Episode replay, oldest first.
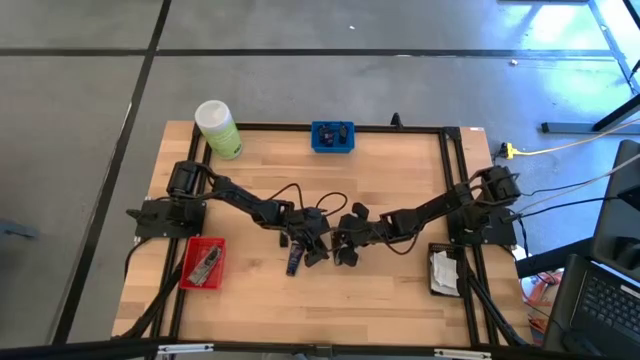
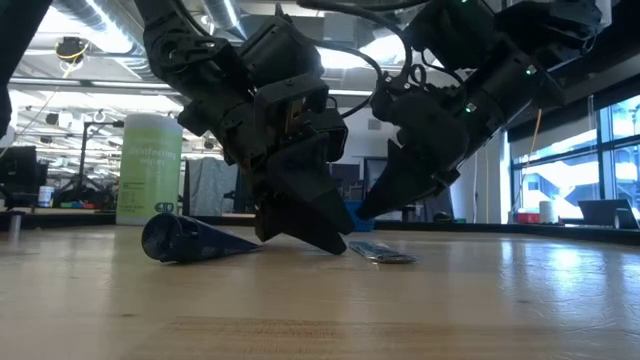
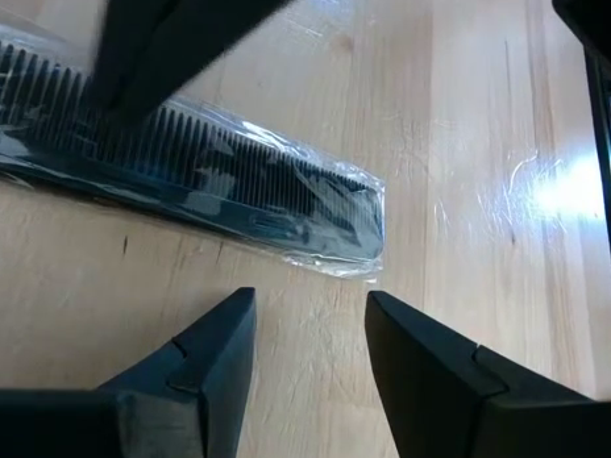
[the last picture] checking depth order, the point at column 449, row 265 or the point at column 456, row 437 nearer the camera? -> point at column 456, row 437
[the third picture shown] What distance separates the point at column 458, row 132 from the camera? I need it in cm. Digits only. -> 20.2
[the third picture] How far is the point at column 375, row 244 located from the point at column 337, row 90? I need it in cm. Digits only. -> 5.6
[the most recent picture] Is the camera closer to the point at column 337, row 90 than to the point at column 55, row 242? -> No
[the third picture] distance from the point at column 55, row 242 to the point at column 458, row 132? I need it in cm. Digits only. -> 17.6
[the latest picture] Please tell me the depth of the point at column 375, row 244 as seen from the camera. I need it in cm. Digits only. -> 14.7
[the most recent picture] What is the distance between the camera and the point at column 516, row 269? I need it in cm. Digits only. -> 20.7
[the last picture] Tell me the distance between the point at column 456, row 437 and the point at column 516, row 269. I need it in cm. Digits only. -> 16.0
